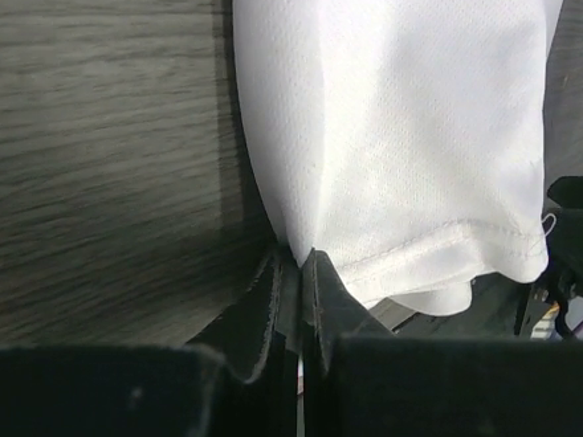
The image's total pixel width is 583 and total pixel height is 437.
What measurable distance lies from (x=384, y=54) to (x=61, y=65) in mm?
92

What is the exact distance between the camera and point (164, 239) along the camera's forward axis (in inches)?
4.86

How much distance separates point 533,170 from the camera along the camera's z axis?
18.6cm

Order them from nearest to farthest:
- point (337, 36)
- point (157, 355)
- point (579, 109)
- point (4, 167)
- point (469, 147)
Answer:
point (157, 355) < point (4, 167) < point (337, 36) < point (469, 147) < point (579, 109)

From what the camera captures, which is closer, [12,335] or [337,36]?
[12,335]

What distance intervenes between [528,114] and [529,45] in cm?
2.4

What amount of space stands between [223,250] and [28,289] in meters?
0.049

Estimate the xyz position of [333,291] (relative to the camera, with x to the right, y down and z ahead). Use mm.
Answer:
(9, 15, 106)

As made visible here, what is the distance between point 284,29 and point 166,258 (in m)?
0.060

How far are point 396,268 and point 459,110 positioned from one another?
0.057 m

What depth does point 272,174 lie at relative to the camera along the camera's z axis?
0.434ft

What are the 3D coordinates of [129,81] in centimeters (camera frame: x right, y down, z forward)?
(-3.2, -2.7, 10.4)

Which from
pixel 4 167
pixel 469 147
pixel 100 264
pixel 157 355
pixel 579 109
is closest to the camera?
pixel 157 355

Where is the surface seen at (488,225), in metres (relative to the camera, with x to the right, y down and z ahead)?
(0.071, 0.003, 0.184)

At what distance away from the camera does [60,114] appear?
0.097 m

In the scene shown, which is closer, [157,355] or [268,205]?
[157,355]

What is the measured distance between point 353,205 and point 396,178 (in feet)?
0.065

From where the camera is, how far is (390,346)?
0.034 metres

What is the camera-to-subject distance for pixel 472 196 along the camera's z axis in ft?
0.593

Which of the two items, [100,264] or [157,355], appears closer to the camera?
[157,355]

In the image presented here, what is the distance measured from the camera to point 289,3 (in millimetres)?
116

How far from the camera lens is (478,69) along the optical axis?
17.1cm

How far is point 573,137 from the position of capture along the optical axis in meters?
0.333
